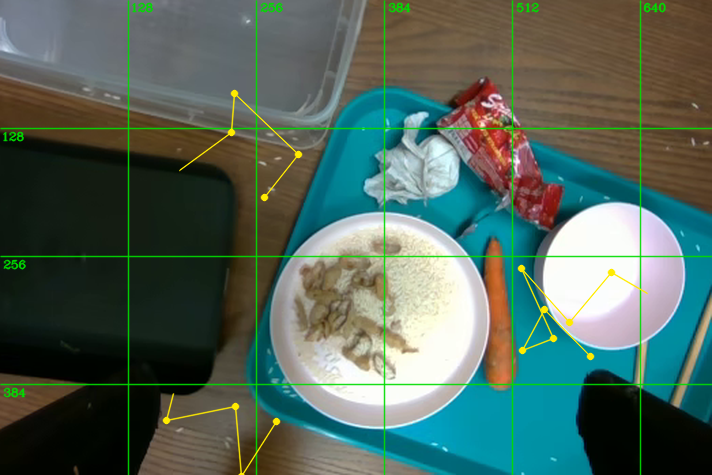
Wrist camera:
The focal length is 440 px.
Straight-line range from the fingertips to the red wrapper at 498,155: 305 mm.
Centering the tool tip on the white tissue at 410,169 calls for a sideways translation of 32 mm to the right.
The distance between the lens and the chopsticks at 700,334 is 407 mm.
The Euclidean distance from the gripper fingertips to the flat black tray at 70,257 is 382 mm.
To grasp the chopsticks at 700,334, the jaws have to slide right.
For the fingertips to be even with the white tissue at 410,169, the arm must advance 274 mm.
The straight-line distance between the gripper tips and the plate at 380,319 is 288 mm.
